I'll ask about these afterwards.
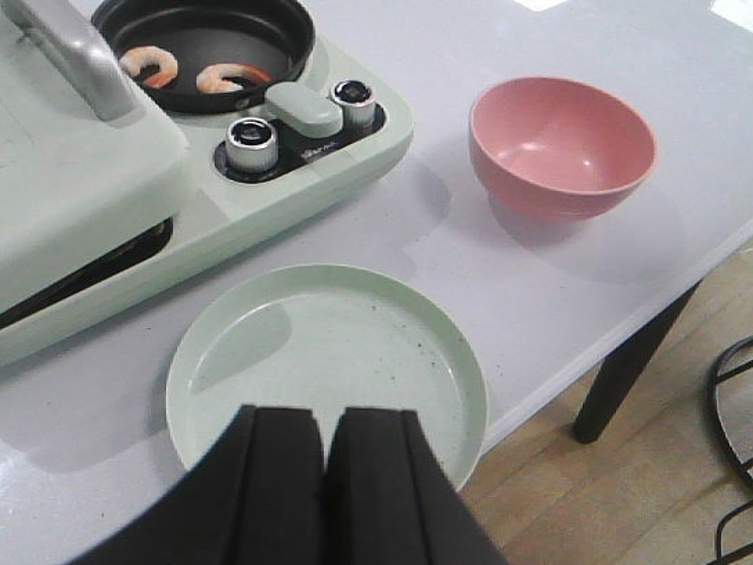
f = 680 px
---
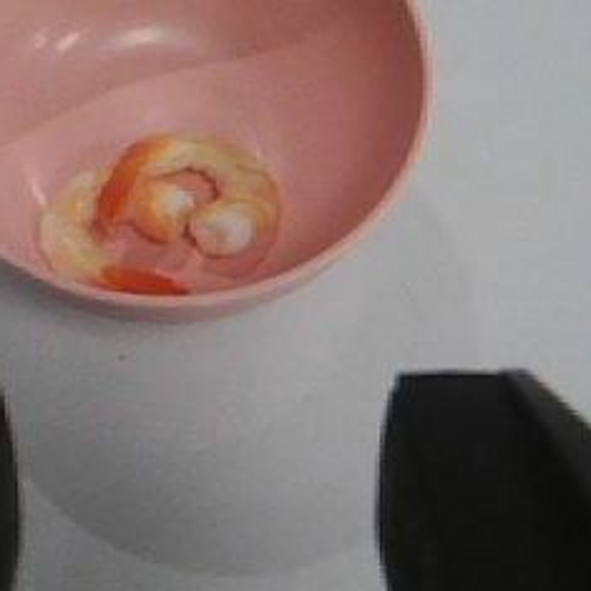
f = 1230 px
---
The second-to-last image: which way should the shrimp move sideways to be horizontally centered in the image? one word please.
right
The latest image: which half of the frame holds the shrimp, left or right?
left
